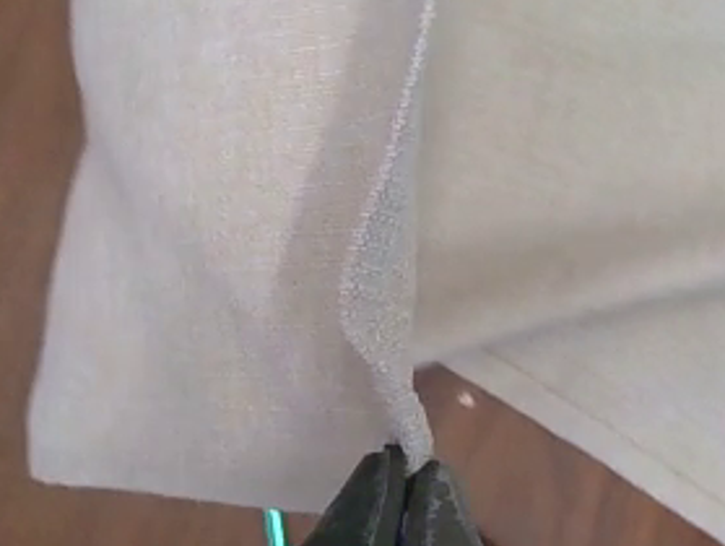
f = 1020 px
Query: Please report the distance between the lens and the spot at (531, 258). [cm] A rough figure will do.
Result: 27 cm
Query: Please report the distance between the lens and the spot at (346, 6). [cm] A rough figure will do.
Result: 24 cm
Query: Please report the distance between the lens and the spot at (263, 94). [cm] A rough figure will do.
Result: 24 cm
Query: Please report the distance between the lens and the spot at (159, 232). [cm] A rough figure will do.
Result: 25 cm
